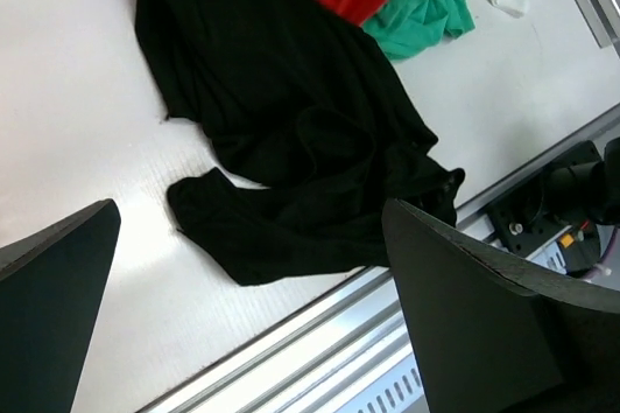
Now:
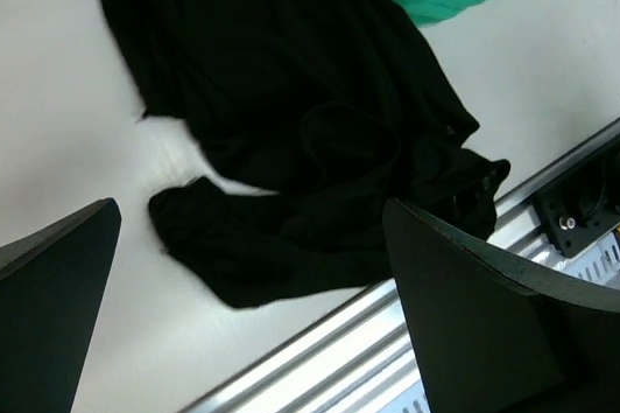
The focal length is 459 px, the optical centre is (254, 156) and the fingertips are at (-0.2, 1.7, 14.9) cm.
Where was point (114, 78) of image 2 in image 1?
[143, 88]
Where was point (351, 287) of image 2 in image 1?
[338, 272]
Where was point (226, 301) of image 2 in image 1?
[232, 277]
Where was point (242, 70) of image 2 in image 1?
[250, 80]
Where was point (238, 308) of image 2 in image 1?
[242, 284]
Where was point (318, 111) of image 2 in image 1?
[311, 115]
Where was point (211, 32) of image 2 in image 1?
[228, 48]
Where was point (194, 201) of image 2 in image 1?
[205, 190]
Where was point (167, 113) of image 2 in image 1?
[185, 116]
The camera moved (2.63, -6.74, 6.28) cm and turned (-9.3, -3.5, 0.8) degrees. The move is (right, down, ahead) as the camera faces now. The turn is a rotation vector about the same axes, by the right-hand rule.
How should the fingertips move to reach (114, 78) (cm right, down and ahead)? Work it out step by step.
Same point in image 1: (143, 88)
Lens distortion: small
With the camera's turn undone = (143, 88) rotated by (9.3, 3.5, -0.8) degrees = (167, 12)
Parallax in y = 12 - 78 = -66 px
Pixels from centre = 12 - 156 = -144 px
Depth = (focal length * move down - pixels from centre * move ahead) / parallax = (459 * (-6.74) - (-144) * 6.28) / (-66) = (-3093.66 - (-904.32)) / (-66) = -2189.34 / (-66) = 33.2 cm
Right of the camera = (x - centre x) * depth / focal length = (114 - 254) * 33.2 / 459 = -10.1 cm
Down from the camera = (y - centre y) * depth / focal length = (78 - 156) * 33.2 / 459 = -5.6 cm
From the fingertips = (right, down, depth) - fingertips = (-10.1, -5.6, 33.2) - (-0.2, 1.7, 14.9) = (-9.9, -7.3, 18.3) cm
Between the fingers? no
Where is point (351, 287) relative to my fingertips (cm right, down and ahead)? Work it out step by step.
Same point in image 1: (338, 272)
Lens distortion: small
With the camera's turn undone = (338, 272) rotated by (9.3, 3.5, -0.8) degrees = (366, 195)
Parallax in y = 195 - 287 = -92 px
Pixels from centre = 195 - 156 = 39 px
Depth = (focal length * move down - pixels from centre * move ahead) / parallax = (459 * (-6.74) - 39 * 6.28) / (-92) = (-3093.66 - 244.92) / (-92) = -3338.58 / (-92) = 36.3 cm
Right of the camera = (x - centre x) * depth / focal length = (351 - 254) * 36.3 / 459 = 7.7 cm
Down from the camera = (y - centre y) * depth / focal length = (287 - 156) * 36.3 / 459 = 10.4 cm
From the fingertips = (right, down, depth) - fingertips = (7.7, 10.4, 36.3) - (-0.2, 1.7, 14.9) = (7.9, 8.7, 21.4) cm
Between the fingers? no
